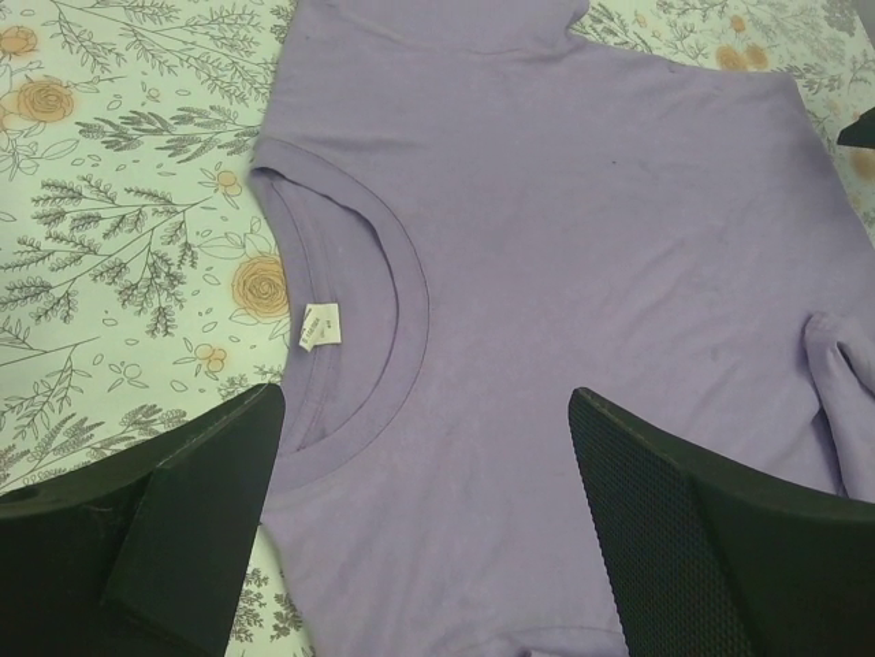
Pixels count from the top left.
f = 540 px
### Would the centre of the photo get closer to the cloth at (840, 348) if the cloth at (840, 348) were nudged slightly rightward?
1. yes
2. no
2.

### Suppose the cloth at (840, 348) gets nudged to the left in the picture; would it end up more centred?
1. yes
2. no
1.

